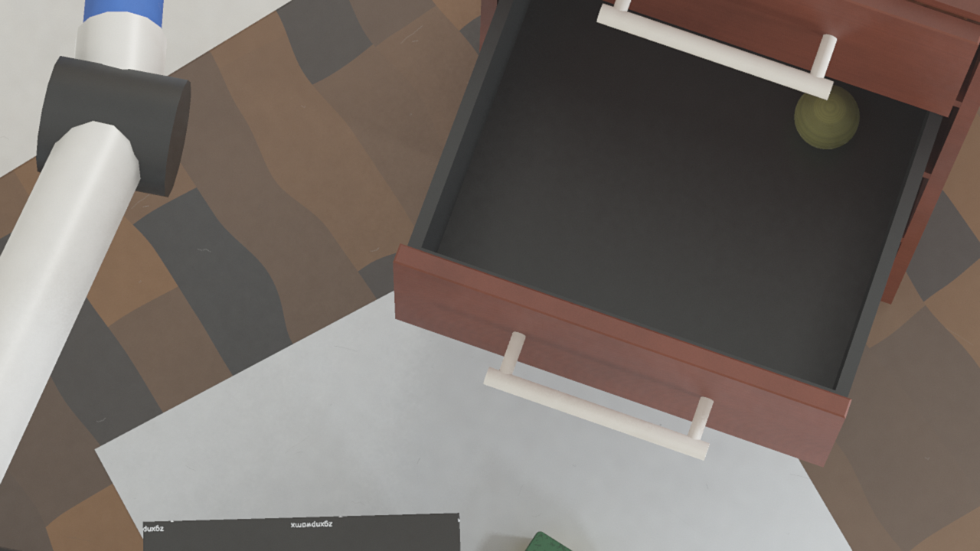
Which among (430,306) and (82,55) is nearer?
(430,306)

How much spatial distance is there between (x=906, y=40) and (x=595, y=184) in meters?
0.294

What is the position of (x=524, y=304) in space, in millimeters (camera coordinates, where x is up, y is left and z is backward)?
(-16, -20, -2223)

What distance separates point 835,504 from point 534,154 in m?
0.401

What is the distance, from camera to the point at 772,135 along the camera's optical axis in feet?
7.833

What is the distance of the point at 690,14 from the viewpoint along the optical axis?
2227 mm

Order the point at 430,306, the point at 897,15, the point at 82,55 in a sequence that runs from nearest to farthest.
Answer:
the point at 897,15 < the point at 430,306 < the point at 82,55

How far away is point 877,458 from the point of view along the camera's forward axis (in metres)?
2.645

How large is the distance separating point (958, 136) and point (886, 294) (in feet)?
1.198

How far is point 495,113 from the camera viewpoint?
2.389 meters

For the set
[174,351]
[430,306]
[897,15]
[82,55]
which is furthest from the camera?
[174,351]

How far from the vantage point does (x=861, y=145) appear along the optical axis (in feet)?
7.830

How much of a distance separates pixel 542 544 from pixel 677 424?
0.434 feet

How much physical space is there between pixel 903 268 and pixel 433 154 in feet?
1.127

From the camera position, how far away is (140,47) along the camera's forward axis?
2461mm

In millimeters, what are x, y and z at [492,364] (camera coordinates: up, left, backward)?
(-61, -2, -2658)

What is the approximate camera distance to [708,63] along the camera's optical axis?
2.399 meters

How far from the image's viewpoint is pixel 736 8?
2192 mm

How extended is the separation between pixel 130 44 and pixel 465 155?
257mm

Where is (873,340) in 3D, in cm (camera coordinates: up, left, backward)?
(-4.5, -26.4, -266.6)

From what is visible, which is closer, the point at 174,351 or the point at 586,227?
the point at 586,227

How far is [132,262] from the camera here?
8.771 feet
